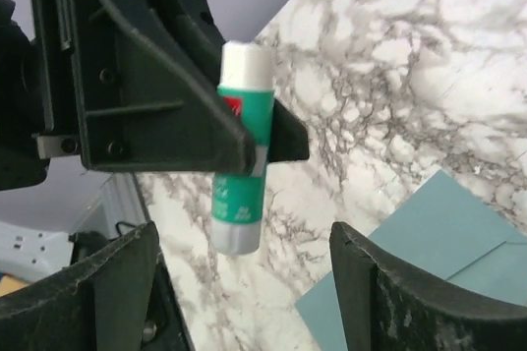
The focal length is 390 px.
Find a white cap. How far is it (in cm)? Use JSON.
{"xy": [247, 62], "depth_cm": 12.1}
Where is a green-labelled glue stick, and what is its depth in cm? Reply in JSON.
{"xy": [245, 88], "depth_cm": 12.2}
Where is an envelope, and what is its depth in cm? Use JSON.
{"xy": [443, 231], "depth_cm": 37.7}
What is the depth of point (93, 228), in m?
0.792
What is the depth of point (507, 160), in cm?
36.8
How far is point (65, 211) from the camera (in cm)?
83.3
